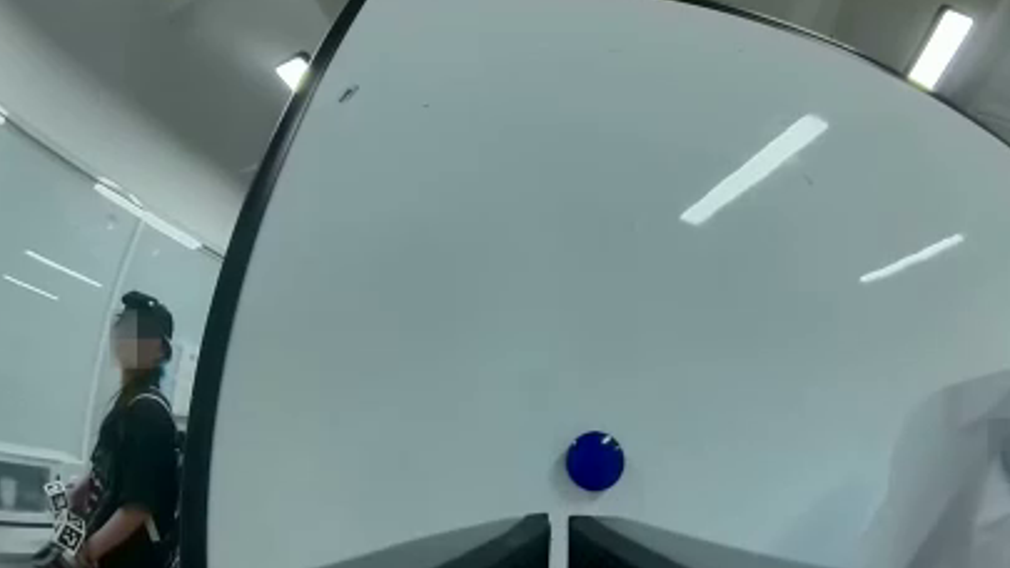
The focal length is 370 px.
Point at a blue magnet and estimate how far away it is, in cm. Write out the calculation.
Location: (594, 462)
Opposite edges: (582, 434), (609, 488)
Size in the image = sqrt((609 - 582)^2 + (488 - 434)^2) = 60 px
Actual size ≈ 3.0 cm
Depth = focal length * actual size / size in the image = 370 * 3.0 / 60 = 18.5 cm
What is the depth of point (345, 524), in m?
0.166
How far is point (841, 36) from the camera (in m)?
1.928
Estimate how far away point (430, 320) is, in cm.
20.7
